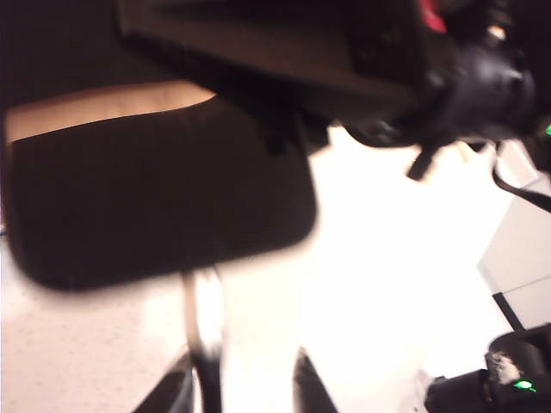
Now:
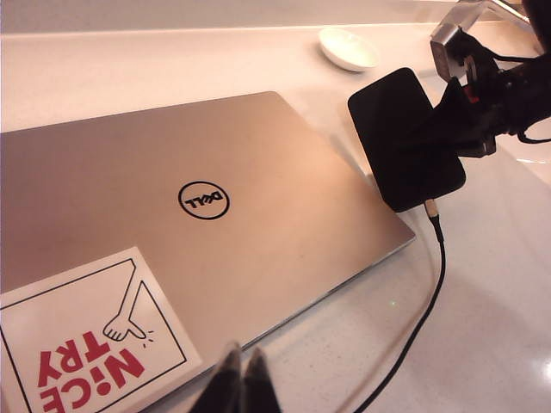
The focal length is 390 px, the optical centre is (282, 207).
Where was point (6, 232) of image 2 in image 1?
out of view
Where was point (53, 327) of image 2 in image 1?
out of view
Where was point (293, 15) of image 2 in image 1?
out of view
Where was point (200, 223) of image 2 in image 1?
out of view
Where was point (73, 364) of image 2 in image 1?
out of view
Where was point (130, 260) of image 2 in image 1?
out of view
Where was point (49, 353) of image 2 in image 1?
out of view
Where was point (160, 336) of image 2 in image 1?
out of view
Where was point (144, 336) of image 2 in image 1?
out of view
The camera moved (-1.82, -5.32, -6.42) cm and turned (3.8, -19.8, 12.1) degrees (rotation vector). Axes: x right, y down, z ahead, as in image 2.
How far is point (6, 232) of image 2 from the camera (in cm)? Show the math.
Same point in image 1: out of view, so can't triangulate
Depth by eye ≈ 24.2 cm
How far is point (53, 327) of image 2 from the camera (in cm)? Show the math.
Same point in image 1: out of view, so can't triangulate
Depth by eye ≈ 21.7 cm
